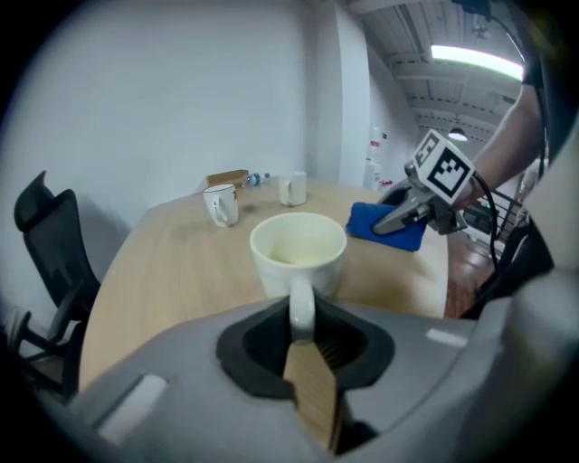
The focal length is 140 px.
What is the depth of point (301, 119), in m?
0.89
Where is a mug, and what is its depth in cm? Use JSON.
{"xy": [220, 198], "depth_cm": 26.9}
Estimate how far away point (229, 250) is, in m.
0.24
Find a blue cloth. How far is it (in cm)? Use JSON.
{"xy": [365, 214], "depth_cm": 23.0}
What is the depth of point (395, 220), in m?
0.19
